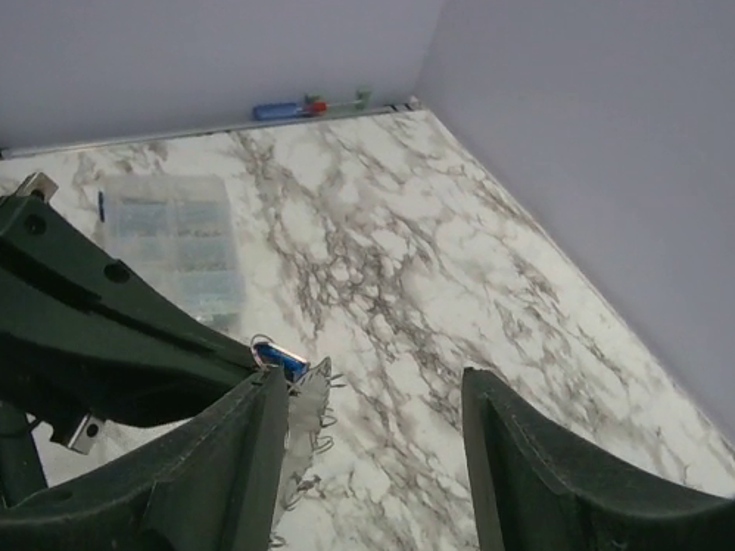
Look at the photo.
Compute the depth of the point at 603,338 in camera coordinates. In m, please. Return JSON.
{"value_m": 0.767}
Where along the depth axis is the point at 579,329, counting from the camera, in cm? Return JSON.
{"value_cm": 76.7}
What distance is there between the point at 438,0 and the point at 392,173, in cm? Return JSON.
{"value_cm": 30.9}
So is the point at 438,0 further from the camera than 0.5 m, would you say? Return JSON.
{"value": true}
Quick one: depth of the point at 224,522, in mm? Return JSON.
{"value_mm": 95}
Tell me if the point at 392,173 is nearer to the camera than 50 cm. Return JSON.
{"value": false}
